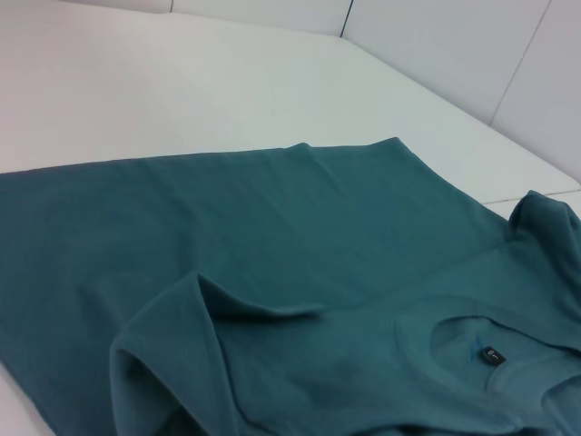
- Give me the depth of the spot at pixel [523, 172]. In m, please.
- I'd estimate 0.775 metres.
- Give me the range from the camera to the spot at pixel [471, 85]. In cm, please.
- The spot at pixel [471, 85] sits about 94.7 centimetres away.
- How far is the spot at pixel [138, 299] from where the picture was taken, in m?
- Depth: 0.341 metres.
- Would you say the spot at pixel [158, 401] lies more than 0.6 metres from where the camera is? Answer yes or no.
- no
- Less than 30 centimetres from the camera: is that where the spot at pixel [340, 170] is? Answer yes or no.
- no
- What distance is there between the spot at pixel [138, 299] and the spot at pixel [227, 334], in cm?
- Straight line: 5.9 centimetres.
